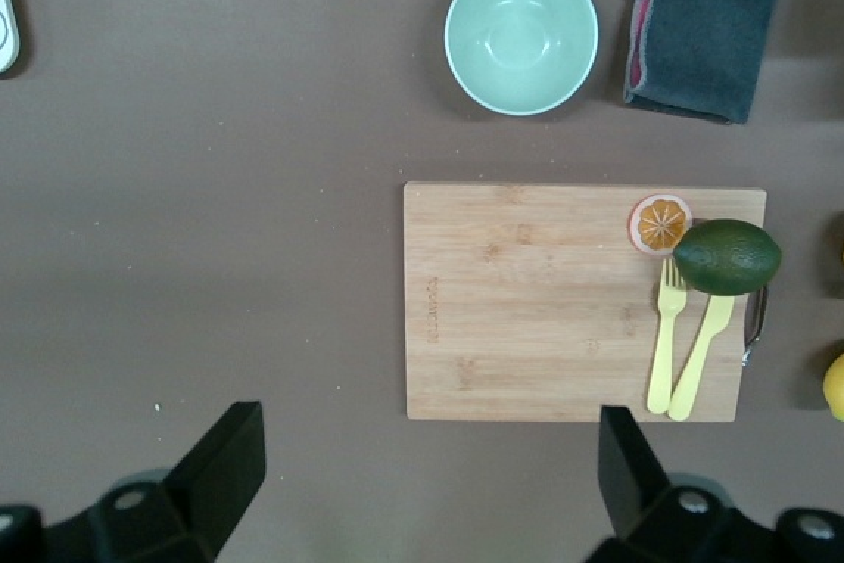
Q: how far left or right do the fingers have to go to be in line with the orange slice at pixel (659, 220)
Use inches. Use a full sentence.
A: Measured sideways from the fingers, the position of the orange slice at pixel (659, 220) is 7 in right.
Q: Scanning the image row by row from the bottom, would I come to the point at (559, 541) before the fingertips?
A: Yes.
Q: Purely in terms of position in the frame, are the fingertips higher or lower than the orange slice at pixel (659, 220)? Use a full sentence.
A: In the frame, the fingertips appear lower than the orange slice at pixel (659, 220).
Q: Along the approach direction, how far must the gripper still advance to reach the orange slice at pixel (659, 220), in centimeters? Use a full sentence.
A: Moving straight along its axis, the tool tip reaches the level of the orange slice at pixel (659, 220) after 35 cm.
